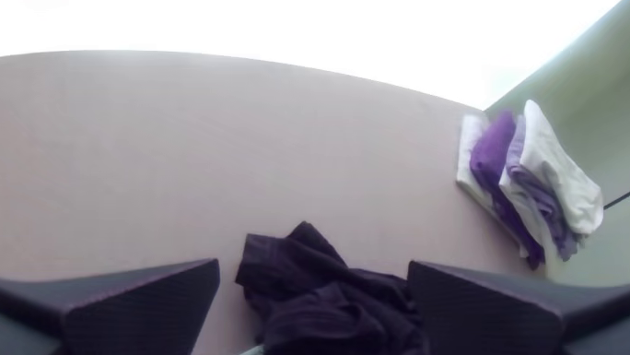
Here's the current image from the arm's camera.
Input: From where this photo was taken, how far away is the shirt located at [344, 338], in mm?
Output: 215 mm
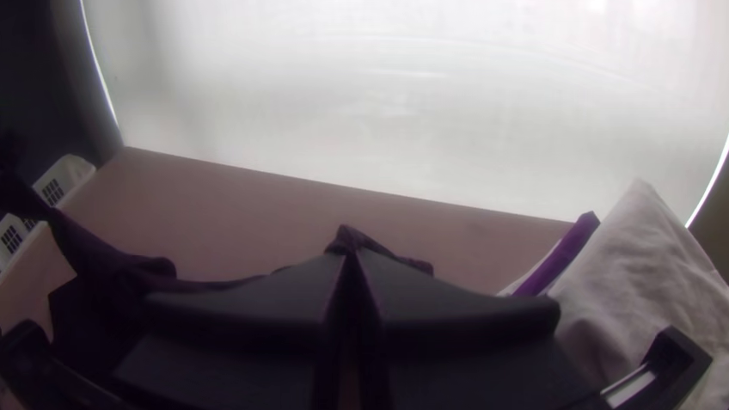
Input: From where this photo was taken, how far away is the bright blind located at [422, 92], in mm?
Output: 462 mm
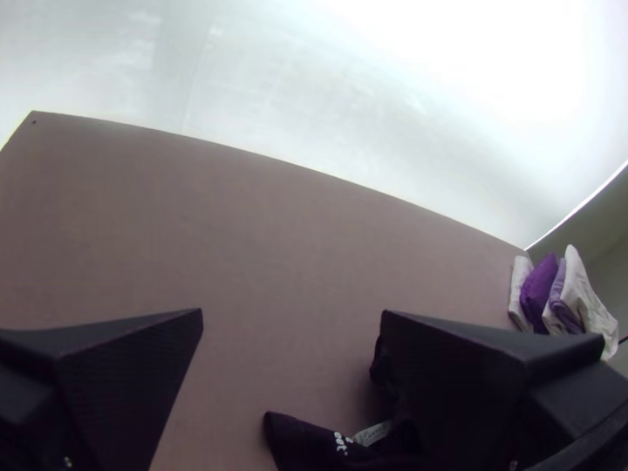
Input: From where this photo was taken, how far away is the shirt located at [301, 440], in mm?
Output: 225 mm
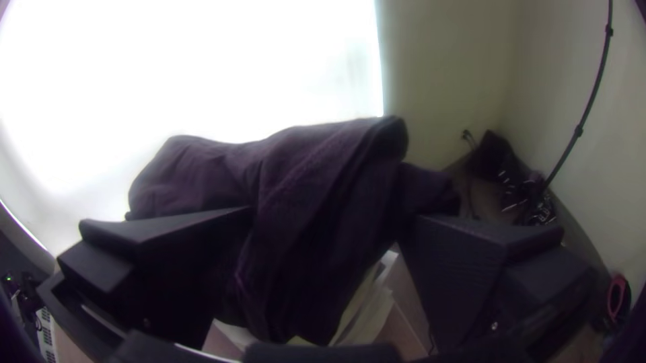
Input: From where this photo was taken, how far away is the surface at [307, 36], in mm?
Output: 521 mm
